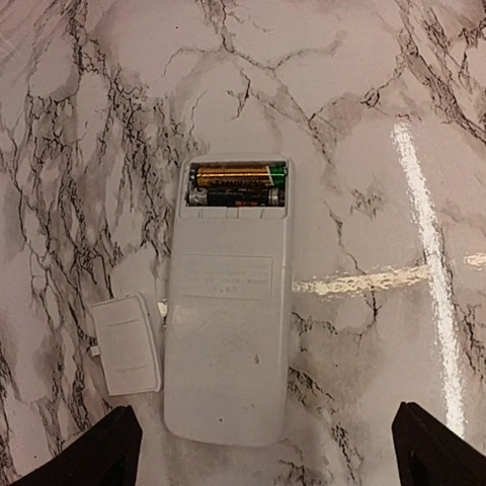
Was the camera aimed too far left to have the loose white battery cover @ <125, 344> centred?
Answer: no
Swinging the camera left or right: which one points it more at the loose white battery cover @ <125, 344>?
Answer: left
